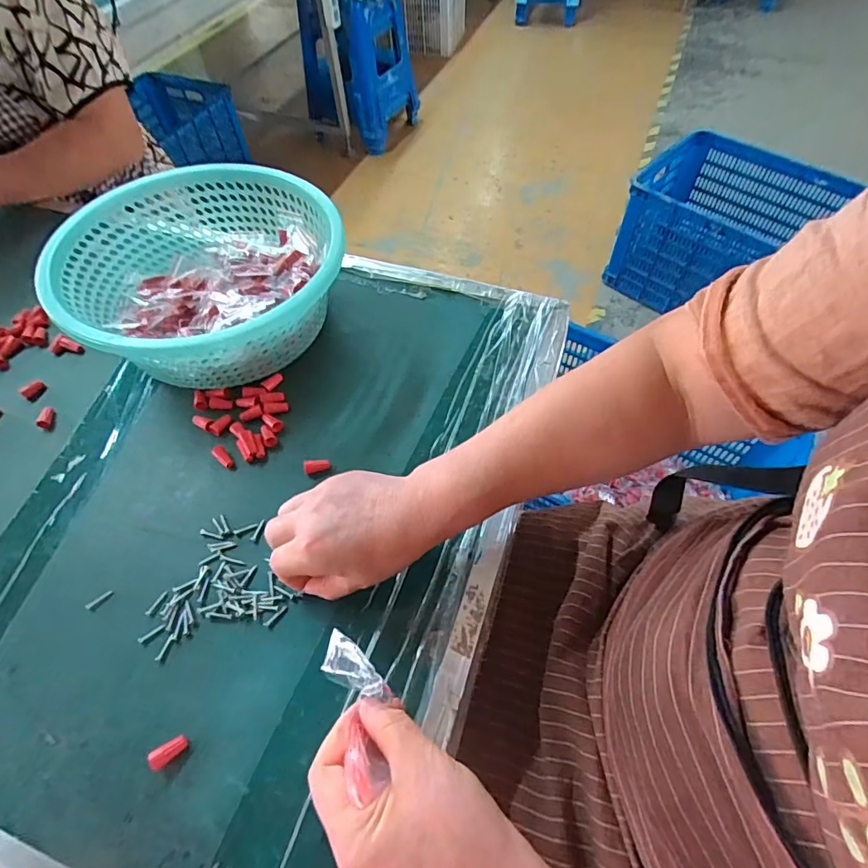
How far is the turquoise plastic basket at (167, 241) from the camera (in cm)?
50.4
